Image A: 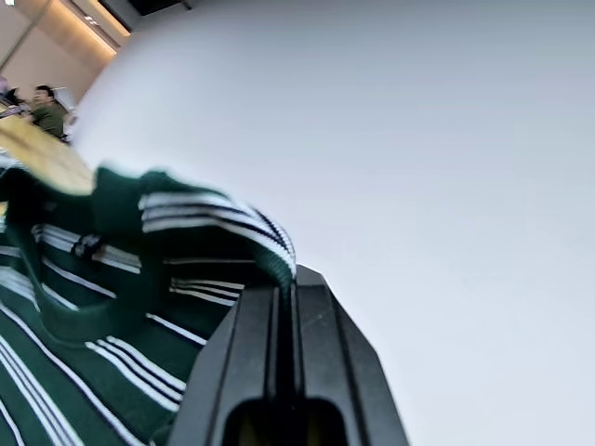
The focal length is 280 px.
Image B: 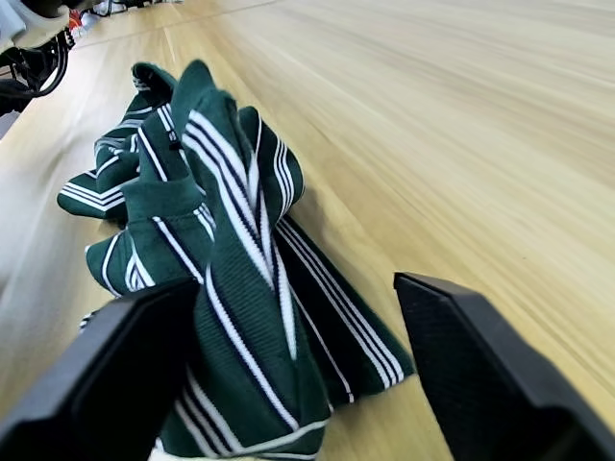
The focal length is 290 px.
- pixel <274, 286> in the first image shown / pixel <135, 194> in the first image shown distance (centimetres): 8.2
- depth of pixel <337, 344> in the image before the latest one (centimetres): 6.1
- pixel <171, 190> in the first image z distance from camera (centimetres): 10.3
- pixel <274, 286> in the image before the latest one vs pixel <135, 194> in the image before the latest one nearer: pixel <274, 286> in the image before the latest one
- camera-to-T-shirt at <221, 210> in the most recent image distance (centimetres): 8.4
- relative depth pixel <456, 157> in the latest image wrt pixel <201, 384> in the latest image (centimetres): 11.9
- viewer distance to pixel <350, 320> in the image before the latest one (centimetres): 6.6
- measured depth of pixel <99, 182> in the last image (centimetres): 18.4
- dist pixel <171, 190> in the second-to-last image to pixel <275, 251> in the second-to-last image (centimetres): 5.1
